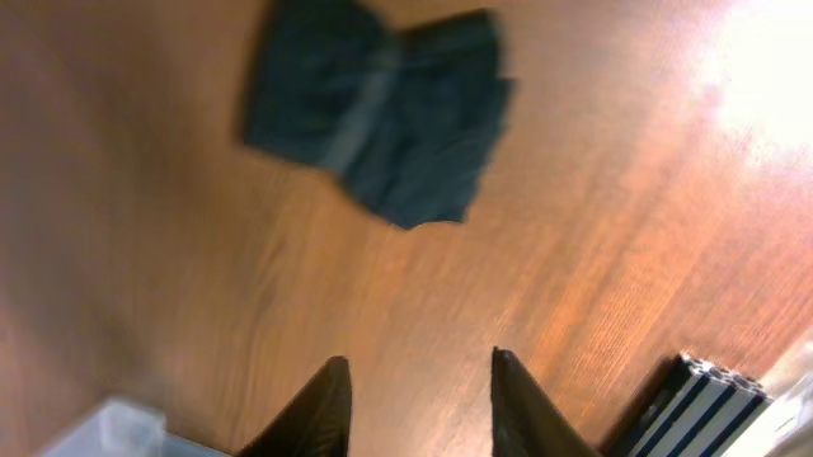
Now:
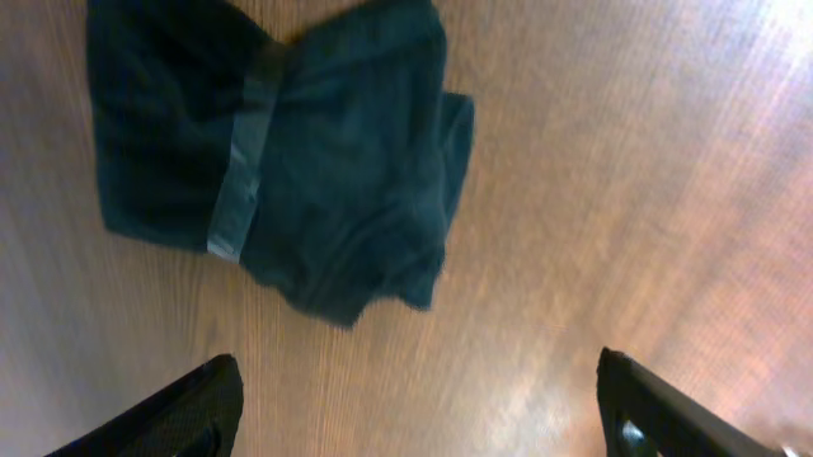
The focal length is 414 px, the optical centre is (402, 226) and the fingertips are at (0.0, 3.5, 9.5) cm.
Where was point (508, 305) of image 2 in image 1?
[513, 233]
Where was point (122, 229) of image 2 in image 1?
[262, 143]
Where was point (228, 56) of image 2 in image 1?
[369, 35]
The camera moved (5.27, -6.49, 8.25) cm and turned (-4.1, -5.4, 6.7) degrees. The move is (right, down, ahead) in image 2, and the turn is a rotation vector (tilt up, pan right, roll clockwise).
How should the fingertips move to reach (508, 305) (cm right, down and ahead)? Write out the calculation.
Match in image 1: (513, 233)
Lens distortion: small
Corrected for the turn = (513, 233) rotated by (4.1, 5.4, -6.7) degrees = (555, 187)
Disparity in y = 187 − 305 = -118 px
Pixels from centre = 187 − 226 = -39 px
Depth = (focal length × move down − pixels from centre × move ahead) ÷ disparity = (414 × (-6.49) − (-39) × 8.25) ÷ (-118) = (-2686.86 − (-321.75)) ÷ (-118) = -2365.11 ÷ (-118) = 20.0 cm
Right of the camera = (x − centre x) × depth ÷ focal length = (508 − 402) × 20.0 ÷ 414 = 5.1 cm
Down from the camera = (y − centre y) × depth ÷ focal length = (305 − 226) × 20.0 ÷ 414 = 3.8 cm
From the fingertips = (right, down, depth) − fingertips = (5.1, 3.8, 20.0) − (0.0, 3.5, 9.5) = (5.1, 0.3, 10.5) cm
Is that point where the fingertips would close? no
